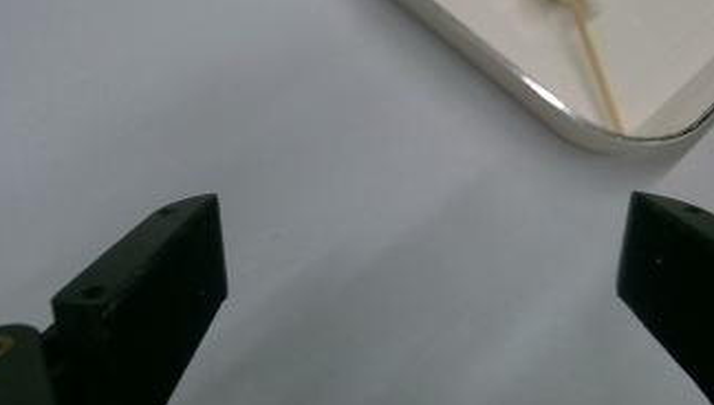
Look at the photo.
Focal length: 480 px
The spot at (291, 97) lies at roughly 16.4 cm from the camera.
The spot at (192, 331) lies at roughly 8.5 cm from the camera.
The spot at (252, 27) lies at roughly 17.8 cm from the camera.
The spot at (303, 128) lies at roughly 15.9 cm from the camera.
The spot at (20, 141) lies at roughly 15.3 cm from the camera.
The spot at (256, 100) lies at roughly 16.3 cm from the camera.
